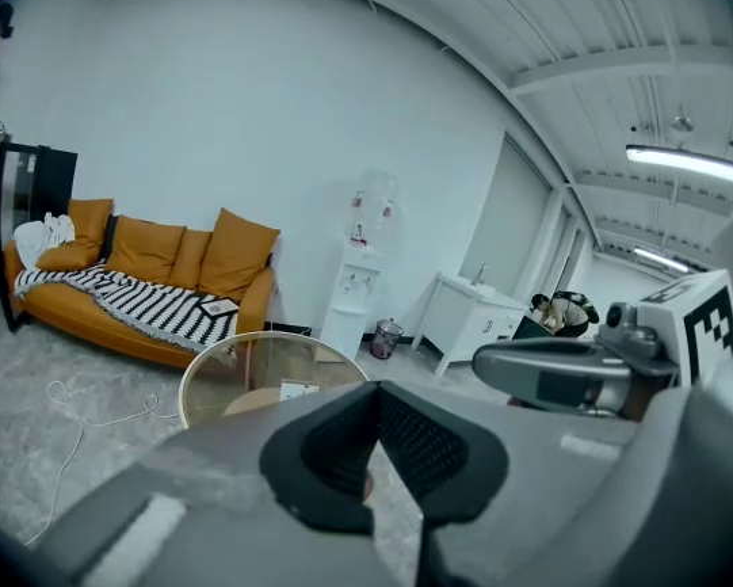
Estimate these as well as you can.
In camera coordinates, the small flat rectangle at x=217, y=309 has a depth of 84.9 centimetres.
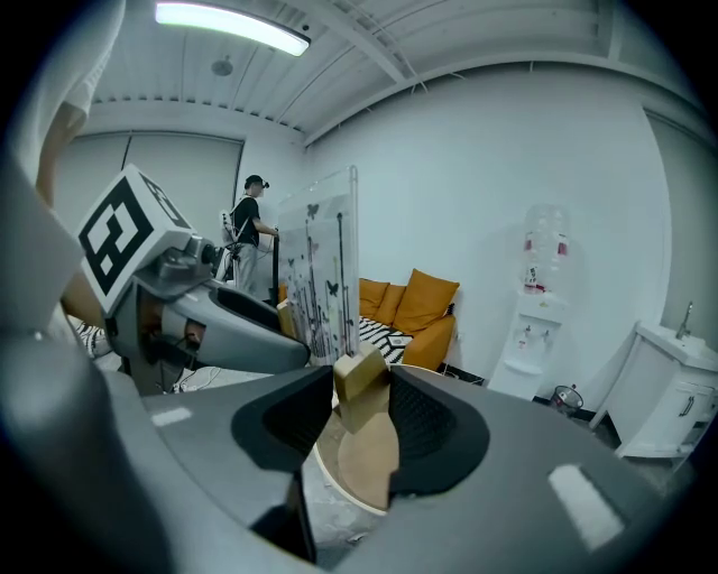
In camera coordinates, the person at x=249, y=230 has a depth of 163.3 centimetres.
